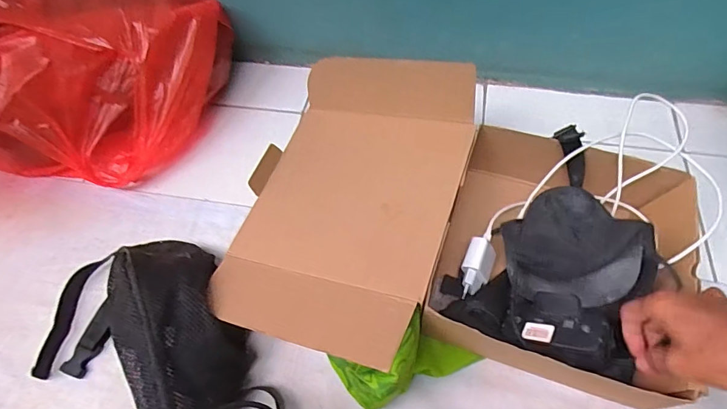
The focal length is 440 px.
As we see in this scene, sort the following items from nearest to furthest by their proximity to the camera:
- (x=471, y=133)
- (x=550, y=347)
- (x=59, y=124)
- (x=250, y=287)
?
(x=550, y=347), (x=250, y=287), (x=471, y=133), (x=59, y=124)

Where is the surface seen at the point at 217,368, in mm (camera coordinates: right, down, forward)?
(-160, 180, 487)

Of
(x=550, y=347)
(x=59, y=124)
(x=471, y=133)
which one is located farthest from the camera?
(x=59, y=124)

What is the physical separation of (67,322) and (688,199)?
2.524ft

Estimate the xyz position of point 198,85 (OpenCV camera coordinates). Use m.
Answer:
(-0.253, -0.184, 0.685)

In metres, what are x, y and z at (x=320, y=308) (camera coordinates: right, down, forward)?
(-0.045, 0.109, 0.460)

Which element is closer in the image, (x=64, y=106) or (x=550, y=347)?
(x=550, y=347)

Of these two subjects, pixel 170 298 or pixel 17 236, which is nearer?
pixel 170 298

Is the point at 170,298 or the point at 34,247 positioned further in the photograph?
the point at 34,247

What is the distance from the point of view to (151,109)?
0.661 metres

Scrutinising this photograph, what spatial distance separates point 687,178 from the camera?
0.503 m

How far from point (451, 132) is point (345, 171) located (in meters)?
0.148

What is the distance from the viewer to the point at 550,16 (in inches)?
26.28

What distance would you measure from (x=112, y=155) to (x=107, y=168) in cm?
2.4

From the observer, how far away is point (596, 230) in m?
0.445

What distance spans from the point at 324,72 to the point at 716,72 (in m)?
0.584

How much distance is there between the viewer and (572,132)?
530mm

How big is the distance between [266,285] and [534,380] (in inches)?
12.59

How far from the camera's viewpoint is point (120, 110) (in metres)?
0.656

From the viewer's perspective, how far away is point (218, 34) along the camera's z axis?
0.699 m

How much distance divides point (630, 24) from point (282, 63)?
58.4 cm

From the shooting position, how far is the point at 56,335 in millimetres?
546

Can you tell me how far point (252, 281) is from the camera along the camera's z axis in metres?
0.493
